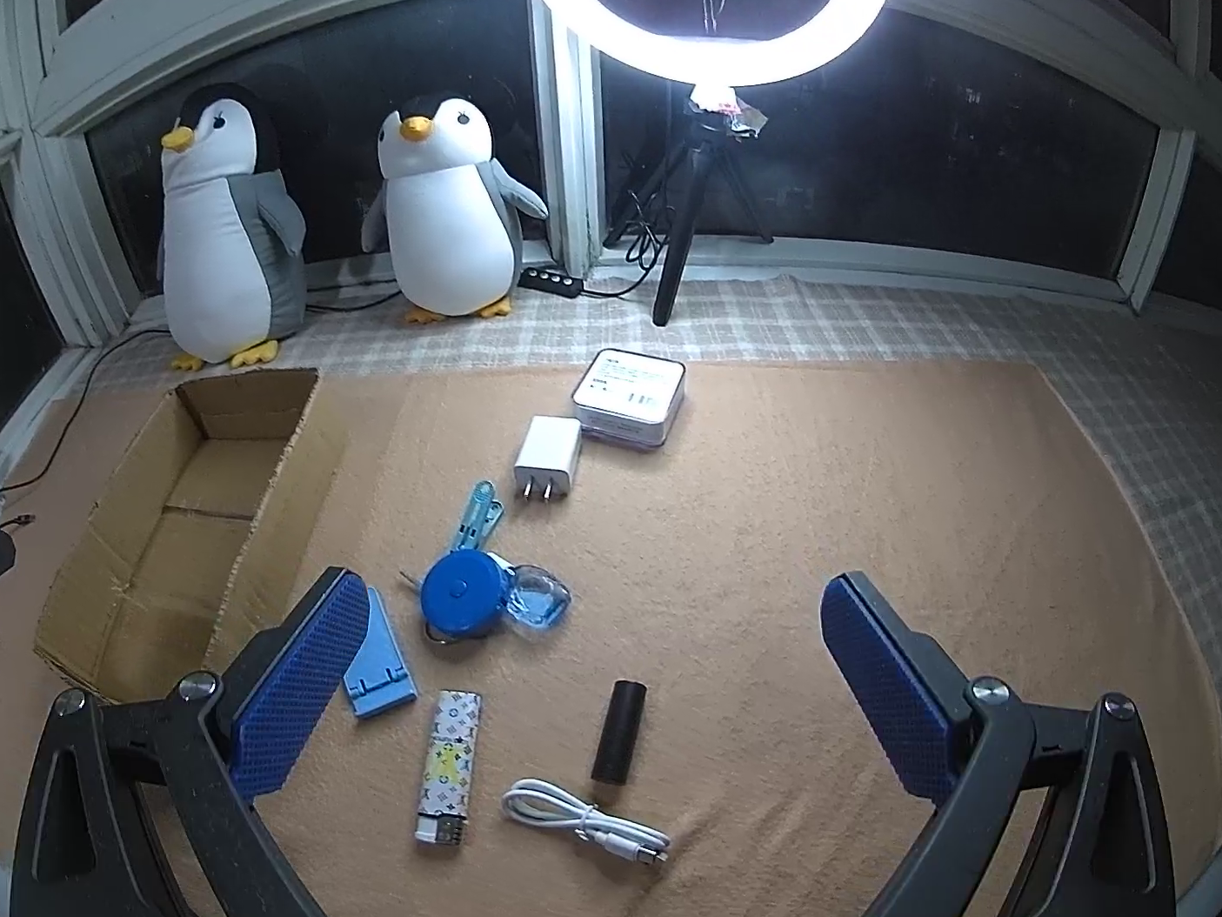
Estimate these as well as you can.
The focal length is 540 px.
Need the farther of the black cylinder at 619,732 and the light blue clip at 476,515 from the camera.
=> the light blue clip
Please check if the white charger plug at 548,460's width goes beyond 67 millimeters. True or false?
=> false
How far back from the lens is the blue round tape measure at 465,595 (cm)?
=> 26.5 centimeters
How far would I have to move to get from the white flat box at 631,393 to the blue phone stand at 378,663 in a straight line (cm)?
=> 23.8 centimeters
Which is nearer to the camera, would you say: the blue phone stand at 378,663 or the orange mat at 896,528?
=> the blue phone stand
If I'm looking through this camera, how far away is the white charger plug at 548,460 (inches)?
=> 13.1 inches
